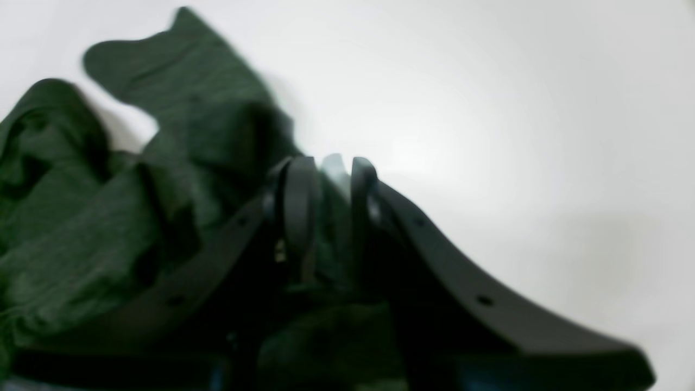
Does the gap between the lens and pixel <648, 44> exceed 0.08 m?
Yes.
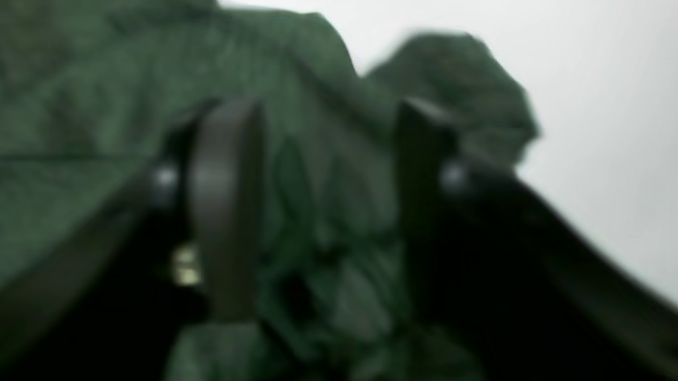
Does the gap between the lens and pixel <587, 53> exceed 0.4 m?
No.
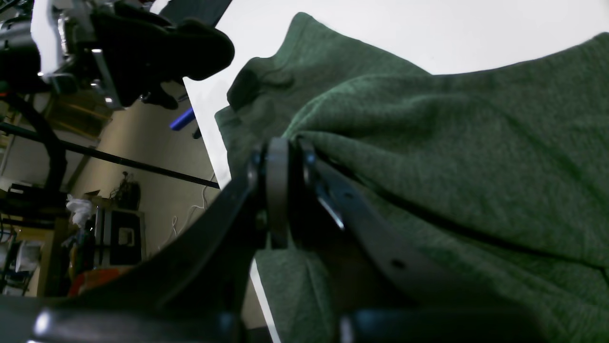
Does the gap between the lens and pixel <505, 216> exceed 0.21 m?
No.
